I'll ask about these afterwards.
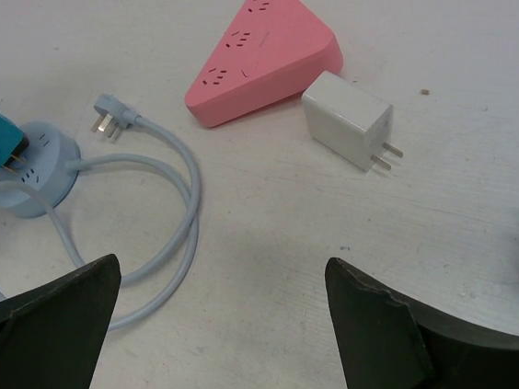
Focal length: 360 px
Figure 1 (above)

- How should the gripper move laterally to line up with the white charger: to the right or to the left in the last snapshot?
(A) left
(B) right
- B
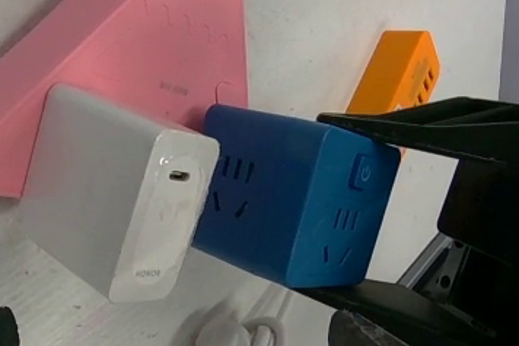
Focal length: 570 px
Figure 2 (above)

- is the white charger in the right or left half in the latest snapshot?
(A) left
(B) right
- A
